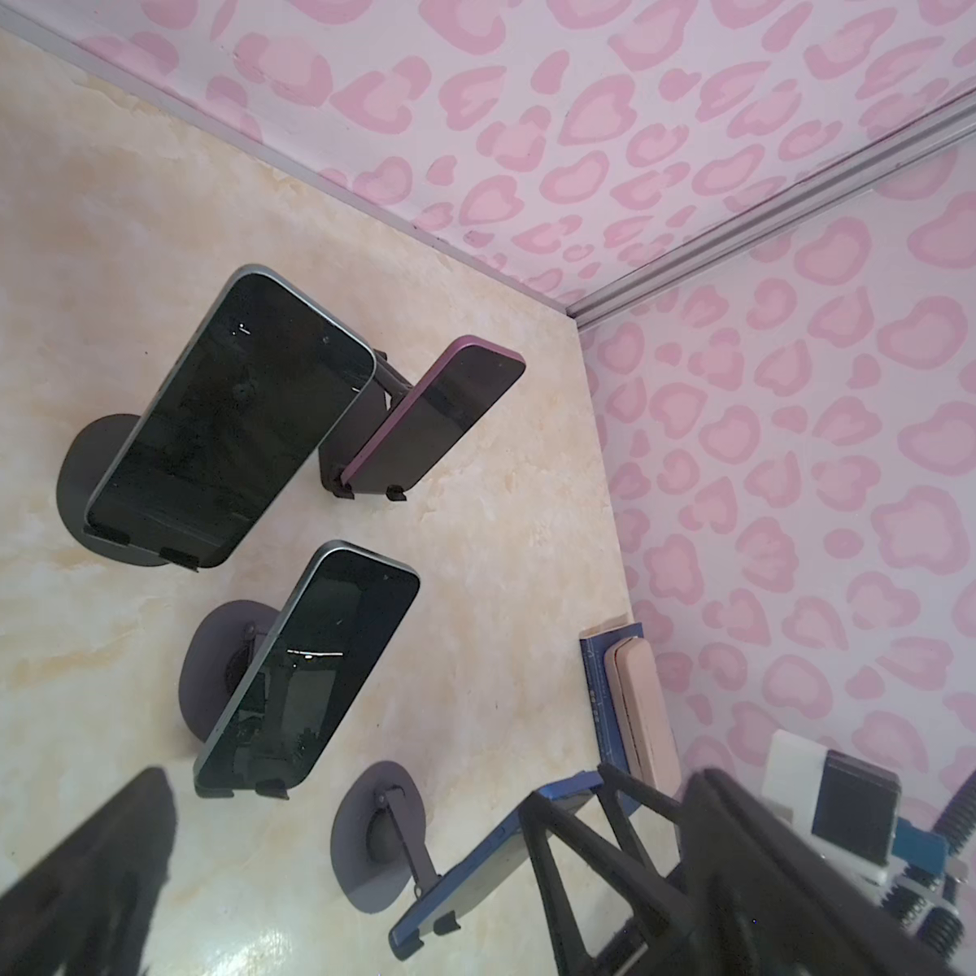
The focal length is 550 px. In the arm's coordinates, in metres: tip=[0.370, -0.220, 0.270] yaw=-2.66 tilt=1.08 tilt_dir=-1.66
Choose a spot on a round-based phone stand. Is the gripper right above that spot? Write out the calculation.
Round-based phone stand: pixel (376, 836)
Where the gripper would land: (37, 749)
Gap right in the picture ≈ 0.209 m
Gap up in the picture ≈ -0.060 m
Picture right, in the arm's axes = (cos(yaw), sin(yaw)) = (cos(-2.66), sin(-2.66)) = (-0.886, -0.463)
Picture up, in the arm's axes = (-sin(yaw), cos(yaw)) = (0.463, -0.886)
Move = gap right · picture right + gap up · picture up = 0.209 · (-0.886, -0.463) + (-0.060) · (0.463, -0.886) = (-0.213, -0.044) m
New position = tip + move = (0.370, -0.220) + (-0.213, -0.044) = (0.157, -0.264) m
Length of the move = √((-0.213)² + (-0.044)²) = 0.217 m
Lined up (within 0.02 m)? 0.217 ≥ 0.02, so no
